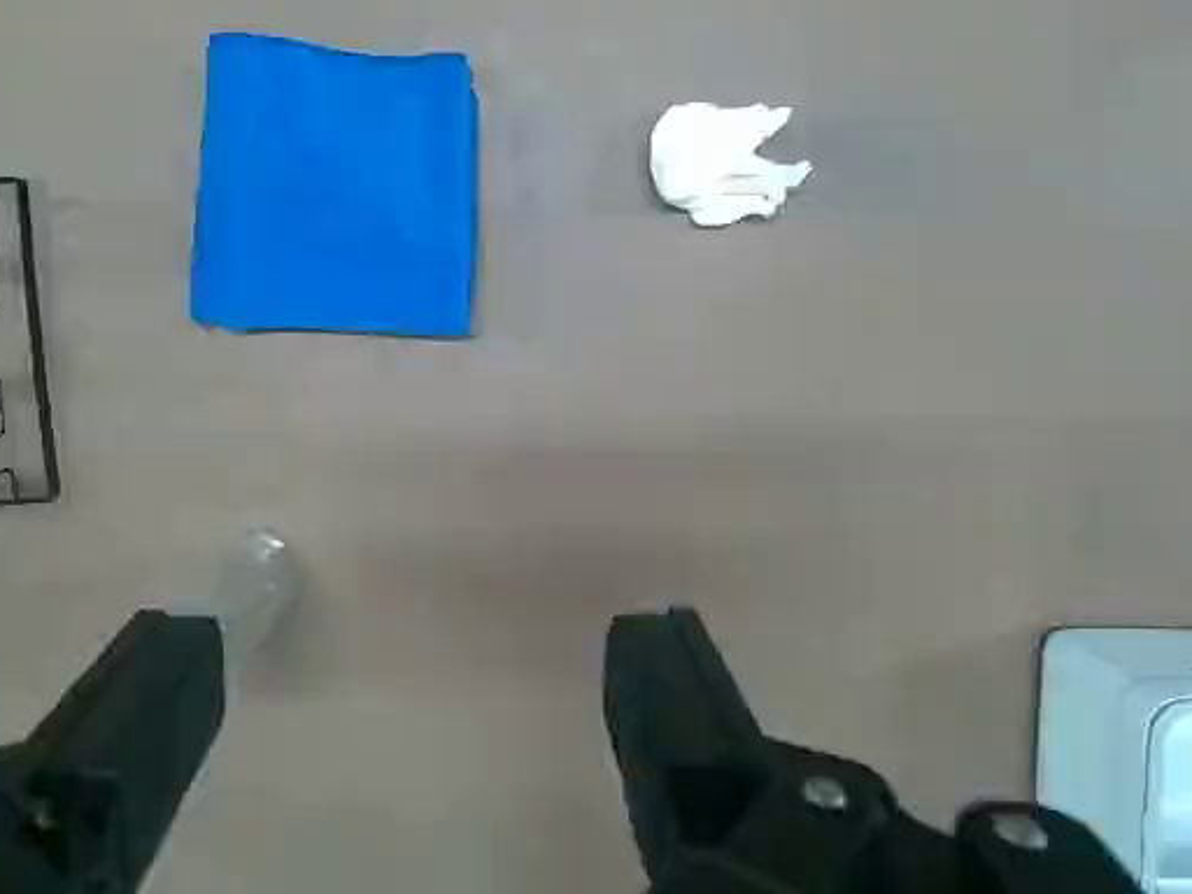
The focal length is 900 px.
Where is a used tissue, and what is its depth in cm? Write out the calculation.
Location: (711, 171)
Endpoints: (650, 165), (809, 165)
Span in pixels = 809 - 650 = 159 px
Real span: about 10.6 cm
Distance = focal length * real span / span in pixels = 900 * 10.6 / 159 = 60.0 cm
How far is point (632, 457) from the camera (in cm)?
62.0
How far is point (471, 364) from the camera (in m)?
0.620
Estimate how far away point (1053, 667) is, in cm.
60.3
